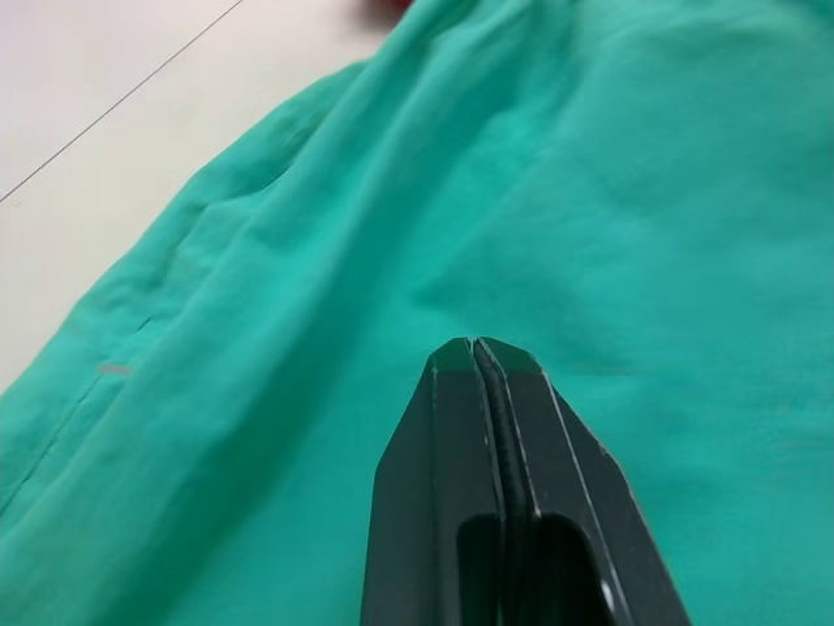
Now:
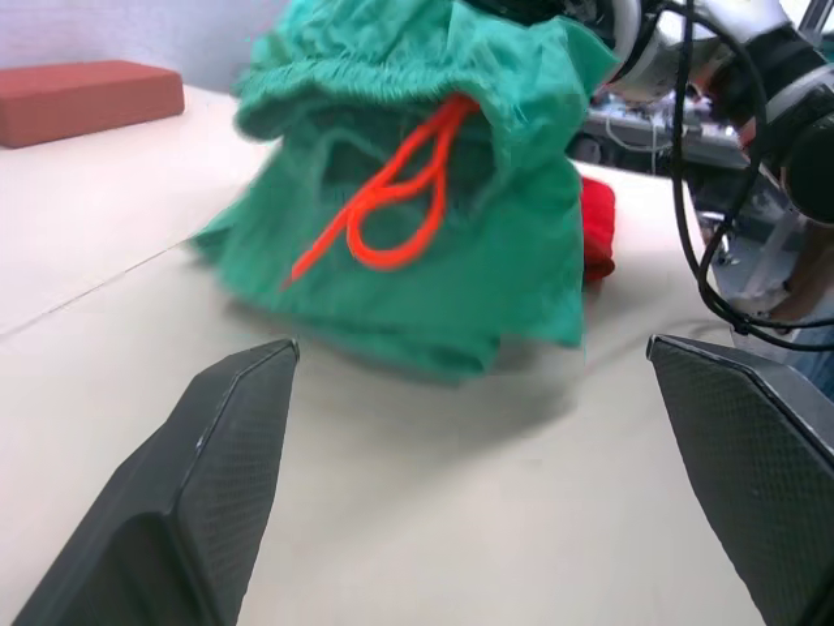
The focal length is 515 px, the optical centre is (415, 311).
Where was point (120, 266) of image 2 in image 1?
[63, 151]
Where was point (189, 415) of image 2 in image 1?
on the gripper
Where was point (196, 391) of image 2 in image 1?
on the gripper
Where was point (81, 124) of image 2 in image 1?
out of view
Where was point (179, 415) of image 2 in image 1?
on the gripper
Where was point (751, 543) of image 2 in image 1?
on the gripper
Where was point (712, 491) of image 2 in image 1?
on the gripper
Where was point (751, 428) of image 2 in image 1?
on the gripper
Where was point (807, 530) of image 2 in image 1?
on the gripper
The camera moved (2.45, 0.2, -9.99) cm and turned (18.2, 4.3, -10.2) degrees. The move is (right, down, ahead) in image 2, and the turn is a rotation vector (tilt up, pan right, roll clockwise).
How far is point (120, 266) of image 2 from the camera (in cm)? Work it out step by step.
Match in image 1: (63, 151)
Lens distortion: small
Without the rotation = (63, 151) rotated by (-18.2, -4.3, 10.2) degrees = (49, 253)
Parallax in x = 49 - 120 = -71 px
Pixels from centre = 49 - 415 = -366 px
Depth = (focal length × move right - pixels from centre × move ahead) / parallax = (515 × 2.45 - (-366) × (-9.99)) / (-71) = (1261.75 - 3656.34) / (-71) = -2394.59 / (-71) = 33.7 cm
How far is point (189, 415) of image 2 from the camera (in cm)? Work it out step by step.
Match in image 1: it moves with the camera, so can't triangulate
Depth ≈ 6.7 cm
